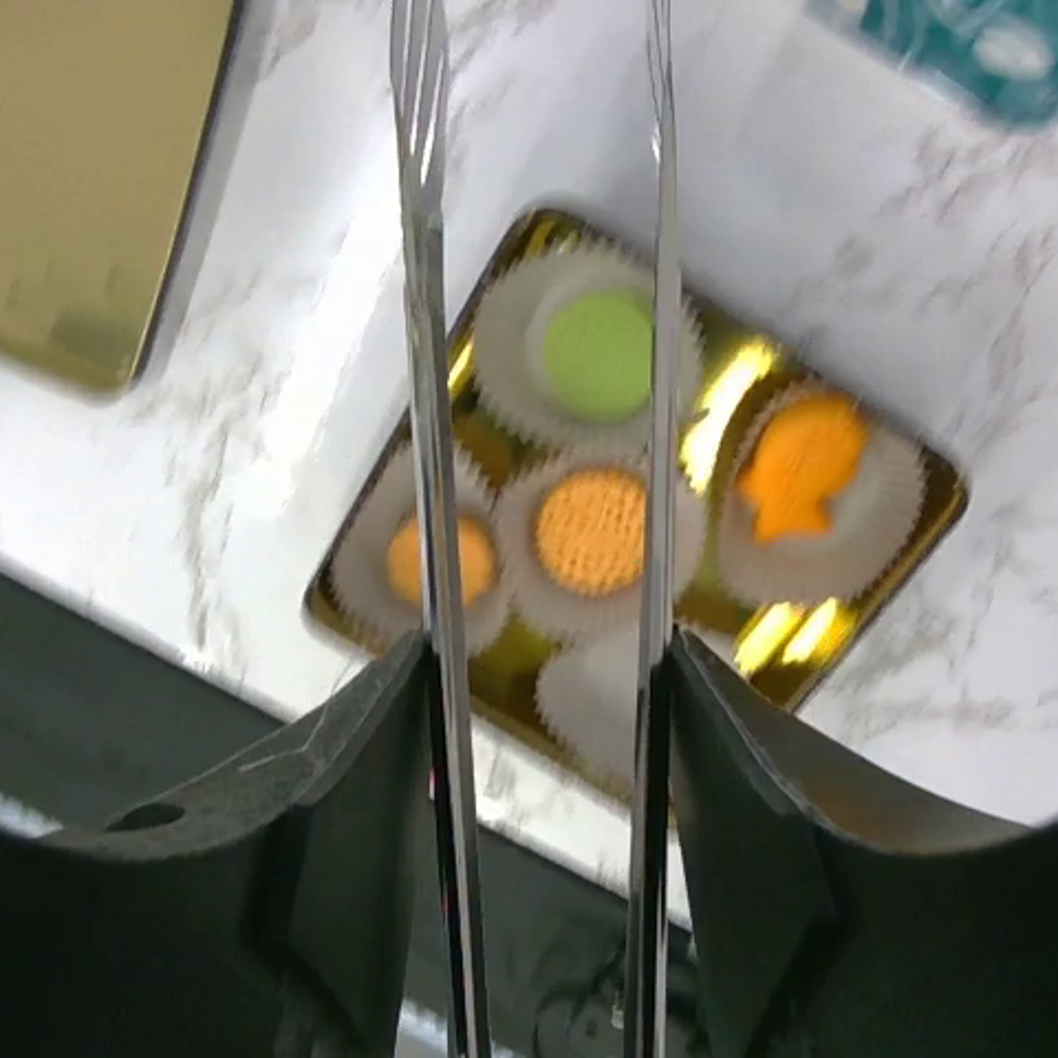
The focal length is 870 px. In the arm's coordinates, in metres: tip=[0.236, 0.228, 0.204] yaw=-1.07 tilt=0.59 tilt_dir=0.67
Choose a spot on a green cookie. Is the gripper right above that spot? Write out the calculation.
Green cookie: at (598, 331)
Going straight down, the gripper lands at: (602, 461)
Error right in the image ≈ -0.002 m
Error up in the image ≈ 0.044 m
Image right, in the arm's axes = (cos(yaw), sin(yaw)) = (cos(-1.07), sin(-1.07)) = (0.480, -0.877)
Image up, in the arm's axes = (-sin(yaw), cos(yaw)) = (0.877, 0.480)
Move = error right × image right + error up × image up = -0.002 × (0.480, -0.877) + 0.044 × (0.877, 0.480) = (0.038, 0.023) m
Target = tip + move = (0.236, 0.228) + (0.038, 0.023) = (0.274, 0.251) m
Distance to move = √(0.038² + 0.023²) = 0.044 m
Lined up (within 0.02 m)? 0.044 ≥ 0.02, so no
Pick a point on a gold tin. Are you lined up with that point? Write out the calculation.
Gold tin: at (790, 649)
Going straight down, the gripper lands at: (602, 461)
Error right in the image ≈ 0.070 m
Error up in the image ≈ -0.068 m
Image right, in the arm's axes = (cos(yaw), sin(yaw)) = (cos(-1.07), sin(-1.07)) = (0.480, -0.877)
Image up, in the arm's axes = (-sin(yaw), cos(yaw)) = (0.877, 0.480)
Move = error right × image right + error up × image up = 0.070 × (0.480, -0.877) + (-0.068) × (0.877, 0.480) = (-0.026, -0.094) m
Target = tip + move = (0.236, 0.228) + (-0.026, -0.094) = (0.210, 0.134) m
Distance to move = √((-0.026)² + (-0.094)²) = 0.098 m
Lined up (within 0.02 m)? 0.098 ≥ 0.02, so no
